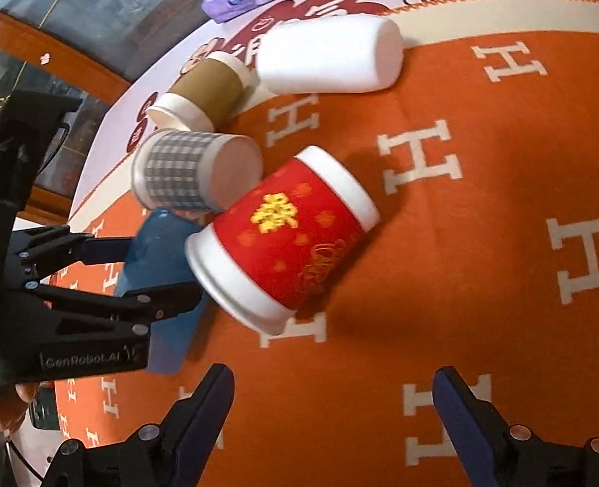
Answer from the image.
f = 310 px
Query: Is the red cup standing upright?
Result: No, it is tipped over at an angle.
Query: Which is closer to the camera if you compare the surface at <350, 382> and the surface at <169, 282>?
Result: the surface at <350, 382>
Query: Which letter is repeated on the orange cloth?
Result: The letter H is repeated across the cloth.
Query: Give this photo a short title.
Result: Paper cups on an orange cloth
